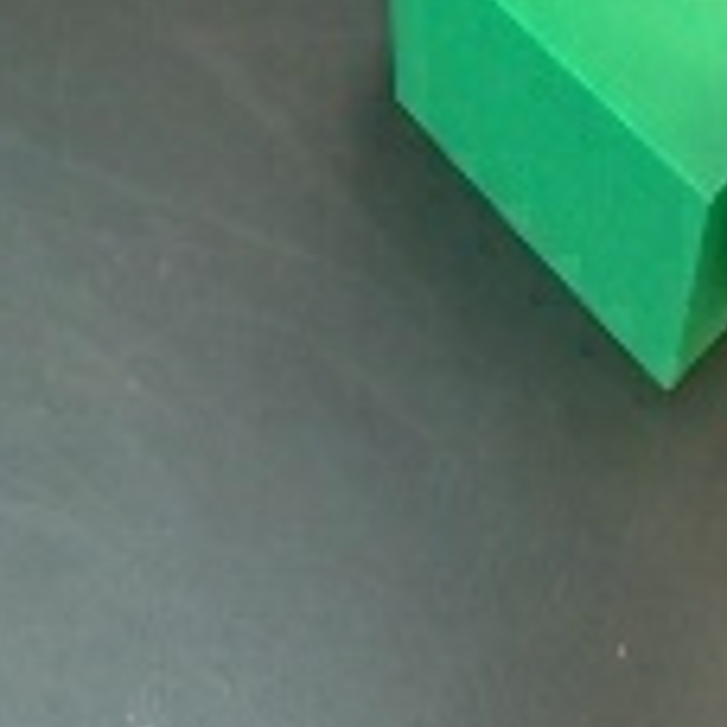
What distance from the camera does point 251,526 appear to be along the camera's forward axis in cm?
13.3

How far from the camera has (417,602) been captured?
0.126 m

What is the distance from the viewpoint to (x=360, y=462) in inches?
5.36

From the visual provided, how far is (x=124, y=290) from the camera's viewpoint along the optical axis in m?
0.152

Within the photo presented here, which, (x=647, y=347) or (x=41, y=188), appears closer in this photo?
(x=647, y=347)

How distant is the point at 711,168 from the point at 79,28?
0.114 m

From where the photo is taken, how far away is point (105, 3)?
0.599ft

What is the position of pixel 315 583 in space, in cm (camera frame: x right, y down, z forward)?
(-0.6, 2.0, 12.8)

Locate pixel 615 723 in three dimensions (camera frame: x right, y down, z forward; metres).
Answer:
(0.030, 0.032, 0.117)

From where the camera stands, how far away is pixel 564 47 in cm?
12.7

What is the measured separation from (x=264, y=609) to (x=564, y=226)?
0.057m

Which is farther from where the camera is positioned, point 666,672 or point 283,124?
point 283,124

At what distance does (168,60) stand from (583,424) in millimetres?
87

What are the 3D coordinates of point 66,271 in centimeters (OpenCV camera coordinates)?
(-4.3, -1.0, 15.4)

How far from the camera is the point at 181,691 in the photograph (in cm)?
12.4

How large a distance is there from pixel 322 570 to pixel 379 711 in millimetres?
16

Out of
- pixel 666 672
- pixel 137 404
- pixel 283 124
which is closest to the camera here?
pixel 666 672

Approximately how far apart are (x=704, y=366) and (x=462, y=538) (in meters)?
0.041

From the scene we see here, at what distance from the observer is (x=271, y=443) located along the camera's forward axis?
138 millimetres

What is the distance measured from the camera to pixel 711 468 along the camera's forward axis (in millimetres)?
132

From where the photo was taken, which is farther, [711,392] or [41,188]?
[41,188]

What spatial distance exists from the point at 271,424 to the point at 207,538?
1.5 centimetres

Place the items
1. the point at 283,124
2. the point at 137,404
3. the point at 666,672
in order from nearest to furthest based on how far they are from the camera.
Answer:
the point at 666,672
the point at 137,404
the point at 283,124
